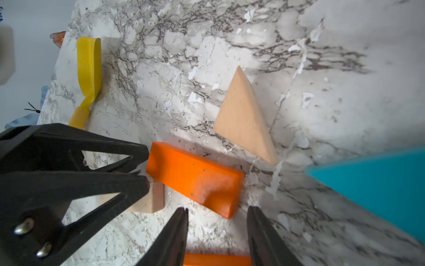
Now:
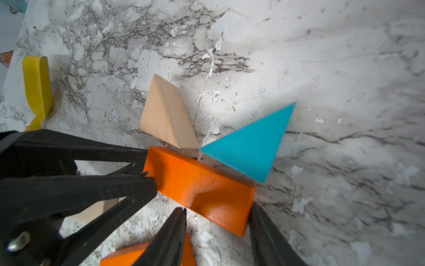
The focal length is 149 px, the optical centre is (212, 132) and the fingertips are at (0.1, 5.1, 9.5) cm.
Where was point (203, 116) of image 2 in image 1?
[285, 122]
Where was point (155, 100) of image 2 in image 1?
[240, 99]
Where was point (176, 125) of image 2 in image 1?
[263, 133]
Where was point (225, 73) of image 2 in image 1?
[324, 72]
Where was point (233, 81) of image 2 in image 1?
[336, 83]
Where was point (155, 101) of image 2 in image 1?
[239, 101]
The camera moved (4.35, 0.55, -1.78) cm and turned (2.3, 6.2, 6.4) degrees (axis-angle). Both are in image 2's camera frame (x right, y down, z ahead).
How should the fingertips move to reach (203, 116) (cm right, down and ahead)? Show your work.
In image 1: (285, 122)
Lens distortion: small
With the camera's turn undone = (285, 122) rotated by (-2.3, -6.2, -6.4) degrees = (265, 121)
Shift in x = 265 − 203 = 62 px
Pixels from centre = 265 − 212 = 53 px
Depth = (focal length × move right − pixels from centre × move ahead) ÷ shift = (149 × 4.35 − 53 × (-1.78)) ÷ 62 = (648.15 − (-94.34)) ÷ 62 = 742.49 ÷ 62 = 12.0 cm
Right of the camera = (x − centre x) × depth ÷ focal length = (203 − 212) × 12.0 ÷ 149 = -0.7 cm
Down from the camera = (y − centre y) × depth ÷ focal length = (116 − 132) × 12.0 ÷ 149 = -1.3 cm
From the fingertips = (right, down, depth) − fingertips = (-0.7, -1.3, 12.0) − (0.1, 5.1, 9.5) = (-0.8, -6.4, 2.5) cm
Between the fingers? no
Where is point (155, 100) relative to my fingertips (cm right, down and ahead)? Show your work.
In image 1: (240, 99)
Lens distortion: small
With the camera's turn undone = (240, 99) rotated by (-2.3, -6.2, -6.4) degrees = (220, 104)
Shift in x = 220 − 155 = 65 px
Pixels from centre = 220 − 212 = 8 px
Depth = (focal length × move right − pixels from centre × move ahead) ÷ shift = (149 × 4.35 − 8 × (-1.78)) ÷ 65 = (648.15 − (-14.24)) ÷ 65 = 662.39 ÷ 65 = 10.2 cm
Right of the camera ≈ -3.9 cm
Down from the camera ≈ -2.0 cm
From the fingertips = (right, down, depth) − fingertips = (-3.9, -2.0, 10.2) − (0.1, 5.1, 9.5) = (-4.0, -7.1, 0.7) cm
Between the fingers? no
